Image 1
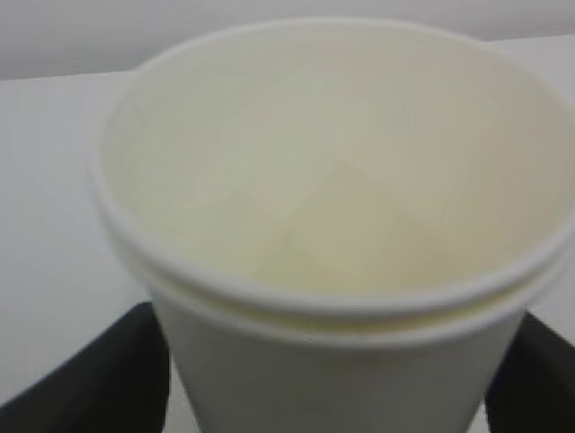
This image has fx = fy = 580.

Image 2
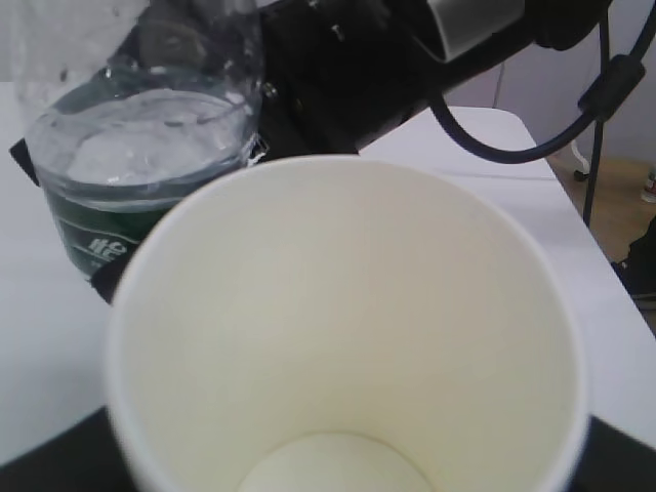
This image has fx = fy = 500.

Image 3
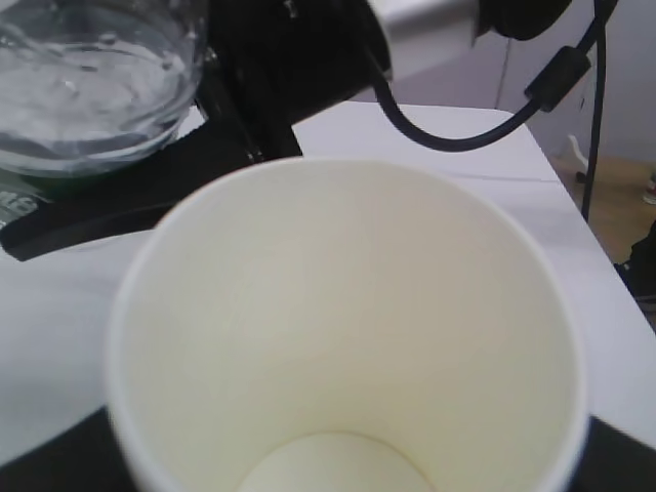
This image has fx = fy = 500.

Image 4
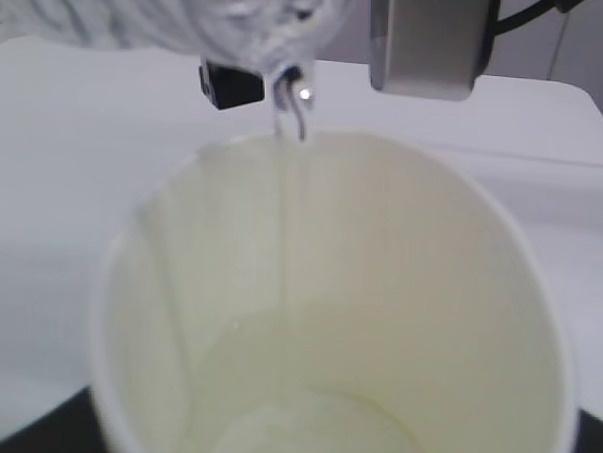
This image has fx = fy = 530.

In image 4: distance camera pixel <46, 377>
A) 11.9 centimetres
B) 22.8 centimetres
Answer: B
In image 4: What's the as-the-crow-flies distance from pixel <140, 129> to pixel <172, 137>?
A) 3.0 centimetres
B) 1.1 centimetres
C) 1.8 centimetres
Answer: A
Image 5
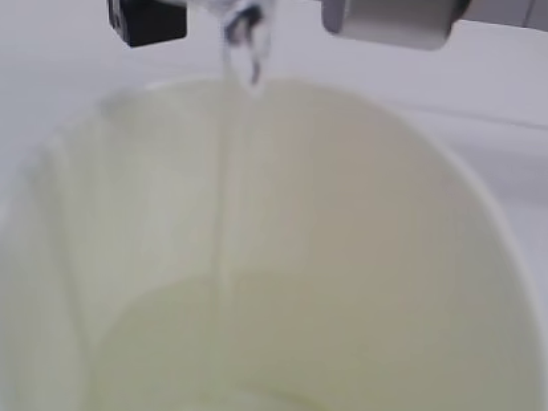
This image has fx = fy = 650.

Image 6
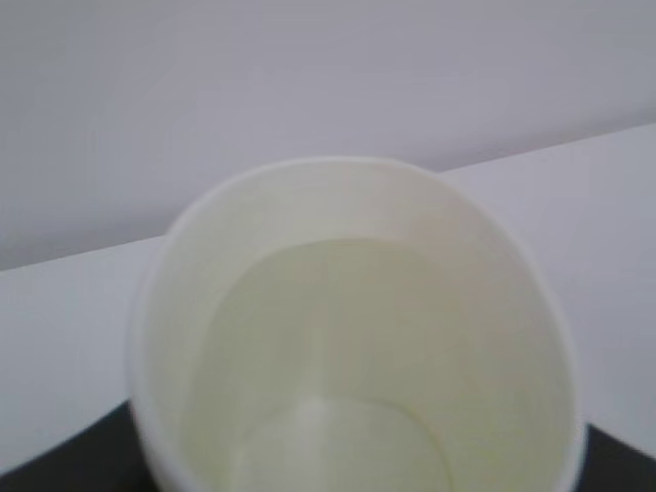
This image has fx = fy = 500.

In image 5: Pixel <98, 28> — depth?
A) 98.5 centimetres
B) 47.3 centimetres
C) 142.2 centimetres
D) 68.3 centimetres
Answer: B
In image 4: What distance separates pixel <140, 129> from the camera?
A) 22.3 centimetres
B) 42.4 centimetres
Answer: B
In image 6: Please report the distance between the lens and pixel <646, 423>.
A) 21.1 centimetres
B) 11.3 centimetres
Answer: A
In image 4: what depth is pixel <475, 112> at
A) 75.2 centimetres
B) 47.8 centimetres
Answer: B
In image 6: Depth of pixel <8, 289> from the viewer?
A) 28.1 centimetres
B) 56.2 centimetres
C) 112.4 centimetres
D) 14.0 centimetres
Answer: A
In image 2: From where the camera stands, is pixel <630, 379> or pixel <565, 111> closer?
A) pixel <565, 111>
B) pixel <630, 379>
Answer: B
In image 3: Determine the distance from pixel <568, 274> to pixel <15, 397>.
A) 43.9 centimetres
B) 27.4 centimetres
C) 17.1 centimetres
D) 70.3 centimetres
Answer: B
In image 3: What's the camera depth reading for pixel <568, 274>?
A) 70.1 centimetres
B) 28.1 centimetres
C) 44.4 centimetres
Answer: B
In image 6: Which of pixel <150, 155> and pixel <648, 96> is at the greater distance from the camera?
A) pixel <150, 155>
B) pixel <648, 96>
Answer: B
